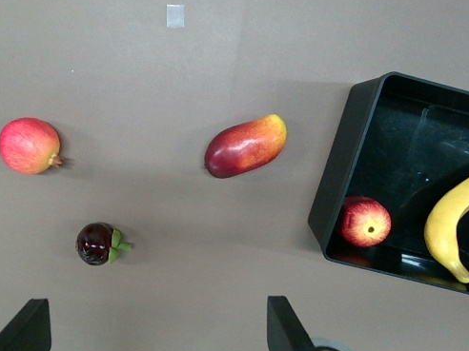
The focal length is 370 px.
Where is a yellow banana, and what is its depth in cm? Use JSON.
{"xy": [468, 193], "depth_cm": 51.4}
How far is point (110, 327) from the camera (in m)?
0.603
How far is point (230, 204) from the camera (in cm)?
55.5
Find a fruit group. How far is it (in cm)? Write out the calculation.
Location: (248, 146)
Edge pixels: (204, 160), (286, 133)
Apparent size = sqrt((286 - 204)^2 + (160 - 133)^2) = 86 px
True size: about 11.5 cm
Depth = focal length * true size / apparent size = 370 * 11.5 / 86 = 49.5 cm
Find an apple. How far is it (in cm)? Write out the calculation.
Location: (364, 220)
Edge pixels: (357, 246), (372, 199)
Apparent size = sqrt((372 - 357)^2 + (246 - 199)^2) = 49 px
True size: about 6.8 cm
Depth = focal length * true size / apparent size = 370 * 6.8 / 49 = 51.3 cm
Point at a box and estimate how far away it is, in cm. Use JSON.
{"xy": [411, 139], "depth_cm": 53.2}
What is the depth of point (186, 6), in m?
0.500
